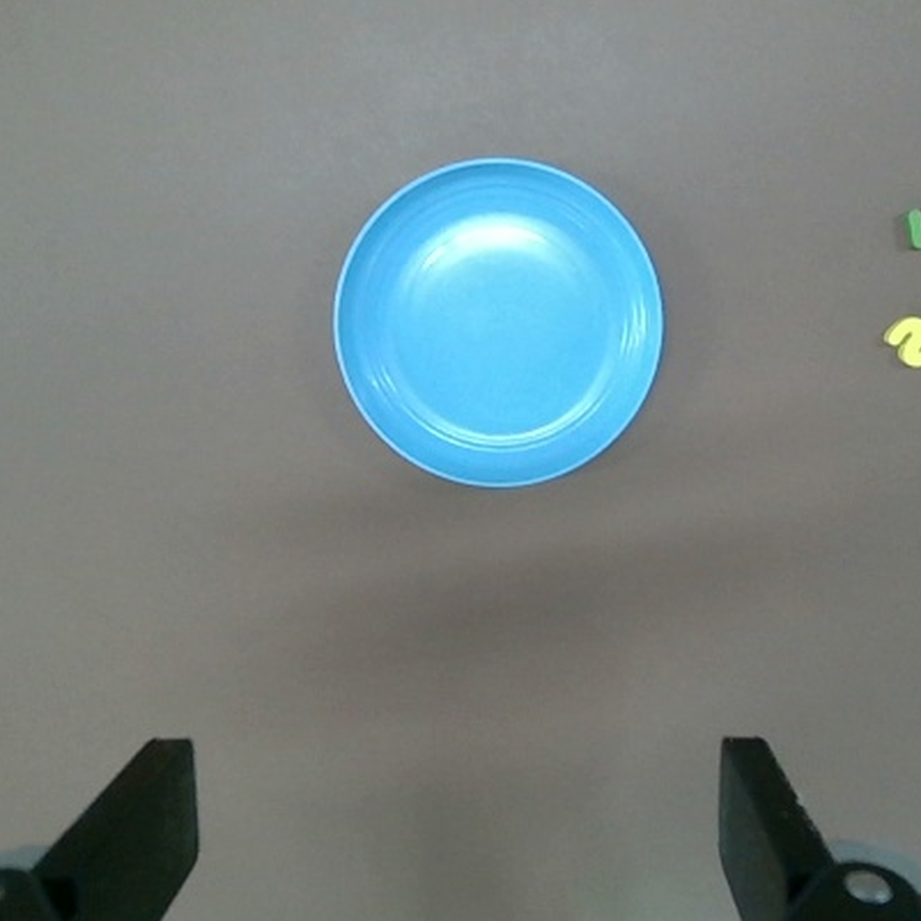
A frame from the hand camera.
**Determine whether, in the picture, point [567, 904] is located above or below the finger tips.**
below

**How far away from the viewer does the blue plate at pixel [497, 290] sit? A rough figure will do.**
55cm

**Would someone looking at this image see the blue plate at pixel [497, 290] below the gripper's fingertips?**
no

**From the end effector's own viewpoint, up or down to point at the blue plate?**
up

